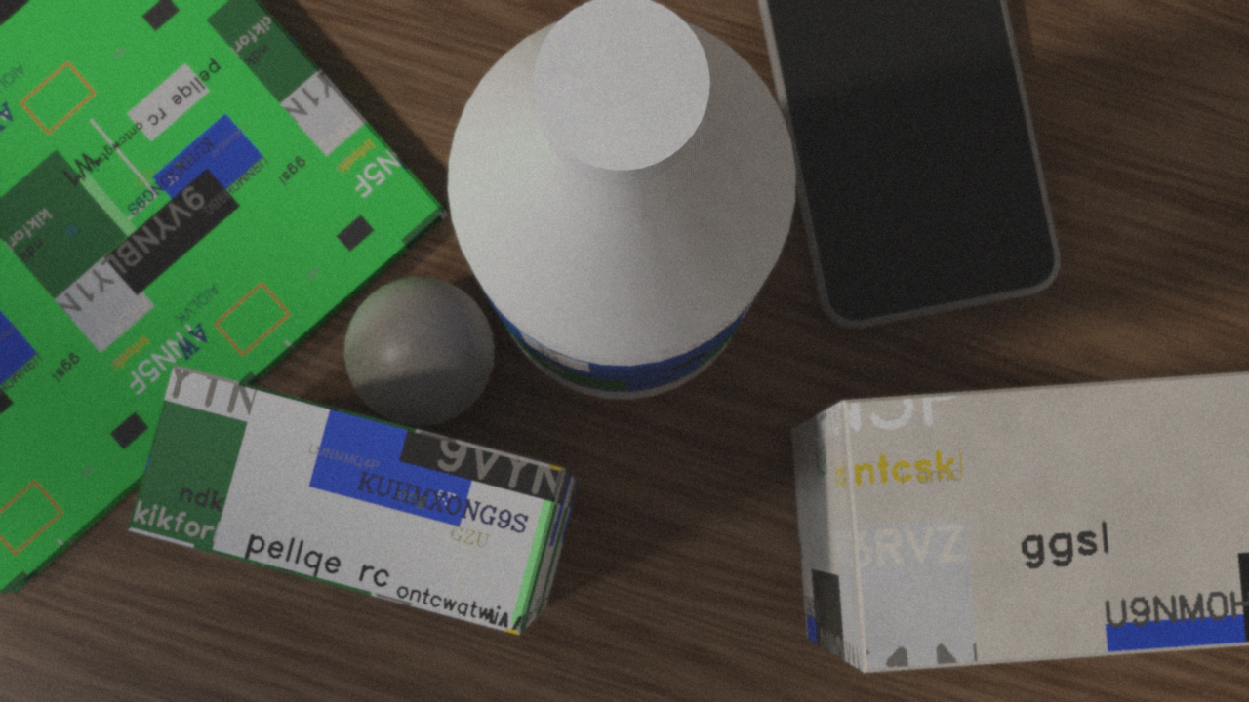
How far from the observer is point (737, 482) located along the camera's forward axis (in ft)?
2.282

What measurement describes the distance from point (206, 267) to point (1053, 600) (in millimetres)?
282

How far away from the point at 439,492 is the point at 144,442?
0.192 meters

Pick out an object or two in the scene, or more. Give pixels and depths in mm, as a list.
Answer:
- box (353, 501): 519 mm

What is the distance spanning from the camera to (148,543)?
69.4 centimetres

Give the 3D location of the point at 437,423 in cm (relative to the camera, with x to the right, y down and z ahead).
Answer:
(-5.4, 2.1, 67.7)

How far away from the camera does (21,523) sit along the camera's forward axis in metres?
0.682

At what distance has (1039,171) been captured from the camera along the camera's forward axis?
695 mm

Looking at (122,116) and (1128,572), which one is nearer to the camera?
(1128,572)

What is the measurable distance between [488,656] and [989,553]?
0.209 m

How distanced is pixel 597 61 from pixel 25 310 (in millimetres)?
335

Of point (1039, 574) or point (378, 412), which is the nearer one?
point (1039, 574)

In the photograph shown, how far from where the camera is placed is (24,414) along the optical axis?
0.684 m

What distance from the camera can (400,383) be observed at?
2.158 feet

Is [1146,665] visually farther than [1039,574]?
Yes

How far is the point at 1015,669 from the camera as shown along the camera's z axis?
2.269 feet

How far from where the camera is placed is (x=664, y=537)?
27.34 inches

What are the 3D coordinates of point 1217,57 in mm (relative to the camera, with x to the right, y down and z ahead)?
(177, -88, 705)
